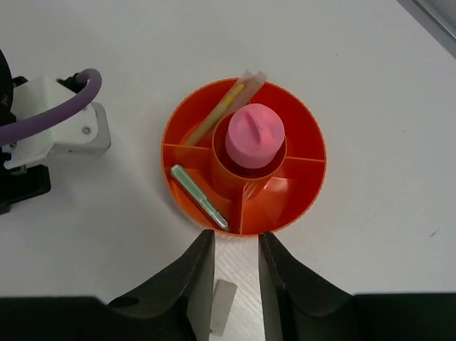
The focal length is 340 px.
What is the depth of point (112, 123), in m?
0.386
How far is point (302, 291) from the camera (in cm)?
8.0
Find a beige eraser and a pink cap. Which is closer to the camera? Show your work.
Beige eraser: at (223, 307), depth: about 35.5 cm
Pink cap: at (254, 134), depth: about 24.1 cm
Comparison: 24.1 < 35.5
Closer to the camera: pink cap
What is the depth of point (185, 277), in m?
0.091
